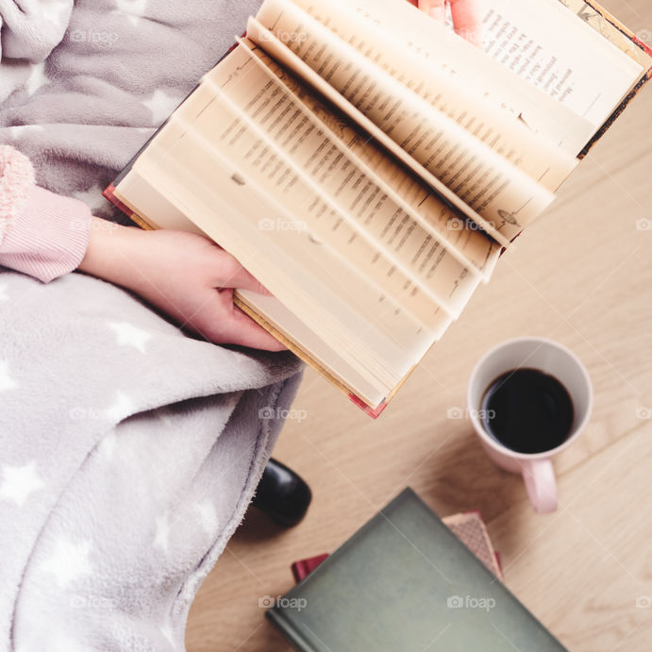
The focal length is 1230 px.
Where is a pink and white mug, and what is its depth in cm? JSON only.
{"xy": [552, 367], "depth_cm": 93.4}
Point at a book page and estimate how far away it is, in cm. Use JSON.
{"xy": [434, 63], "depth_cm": 68.4}
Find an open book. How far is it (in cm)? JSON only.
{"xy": [387, 143], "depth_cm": 67.3}
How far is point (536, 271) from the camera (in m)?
1.07
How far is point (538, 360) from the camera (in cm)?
93.5
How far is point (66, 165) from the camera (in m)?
0.81
